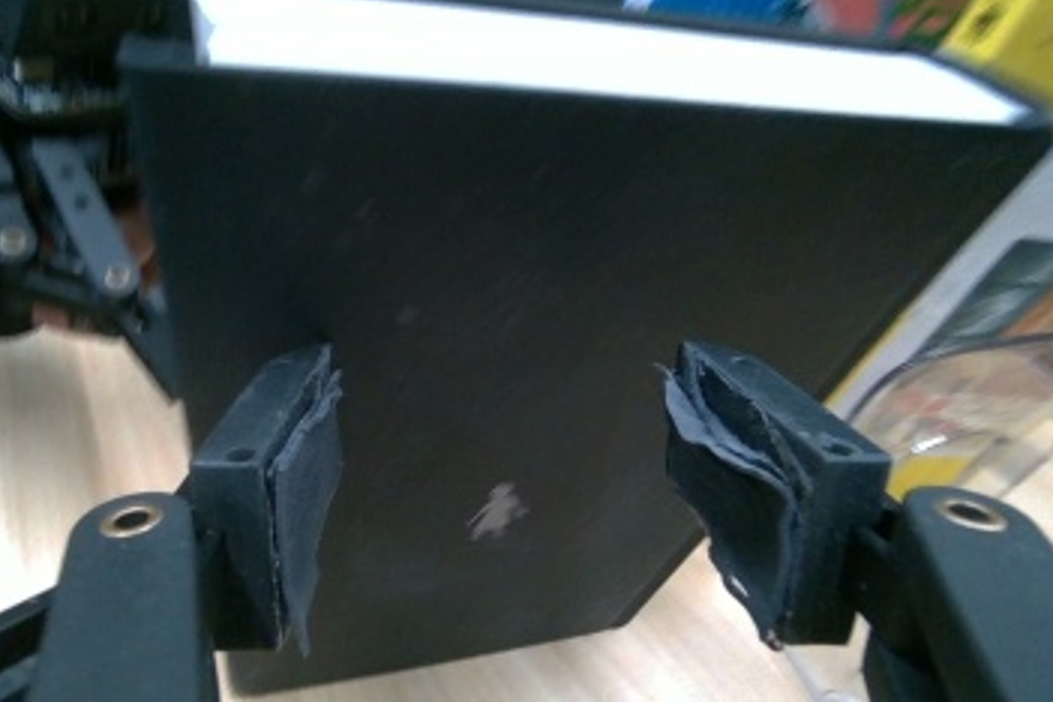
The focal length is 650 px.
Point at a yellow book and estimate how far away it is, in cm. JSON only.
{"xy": [1018, 34], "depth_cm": 15.6}
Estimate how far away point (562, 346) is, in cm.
13.1
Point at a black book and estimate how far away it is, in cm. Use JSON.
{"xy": [499, 190], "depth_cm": 10.2}
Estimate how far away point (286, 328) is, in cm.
10.1
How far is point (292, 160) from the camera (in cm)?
9.1
